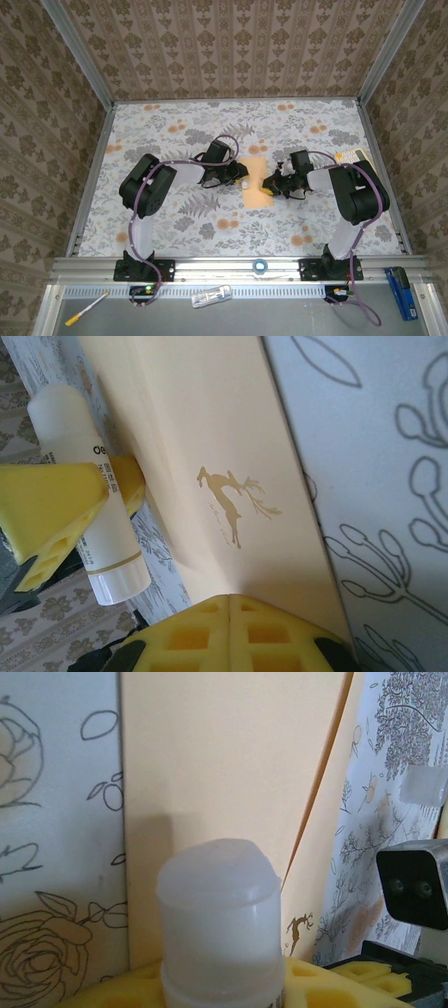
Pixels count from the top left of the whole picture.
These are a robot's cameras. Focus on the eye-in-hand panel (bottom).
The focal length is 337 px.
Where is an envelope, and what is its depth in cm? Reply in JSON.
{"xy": [226, 757], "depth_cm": 8.8}
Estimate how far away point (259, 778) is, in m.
0.101
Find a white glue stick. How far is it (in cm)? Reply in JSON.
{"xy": [219, 930], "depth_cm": 5.3}
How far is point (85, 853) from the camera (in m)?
0.067
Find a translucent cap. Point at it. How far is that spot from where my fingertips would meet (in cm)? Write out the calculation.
Where the fingertips would meet: at (226, 975), depth ≈ 9.4 cm
Translucent cap: at (424, 784), depth ≈ 22.0 cm
Ahead = object depth − fingertip depth = 22.0 − 9.4 = 12.6 cm
Right of the fingertips ≈ 13.4 cm
Down from the fingertips ≈ -7.9 cm
Distance = √(ahead² + right² + down²) = √(12.6² + 13.4² + (-7.9)²) = 20.0 cm
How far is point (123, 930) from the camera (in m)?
0.079
